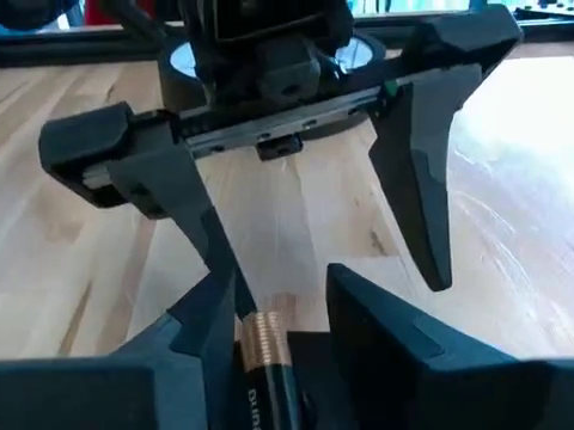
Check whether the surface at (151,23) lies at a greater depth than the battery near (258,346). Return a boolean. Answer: true
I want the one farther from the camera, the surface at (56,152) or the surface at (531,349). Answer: the surface at (531,349)
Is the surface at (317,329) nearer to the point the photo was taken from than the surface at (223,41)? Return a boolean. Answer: false
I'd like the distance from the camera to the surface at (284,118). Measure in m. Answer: 0.157 meters
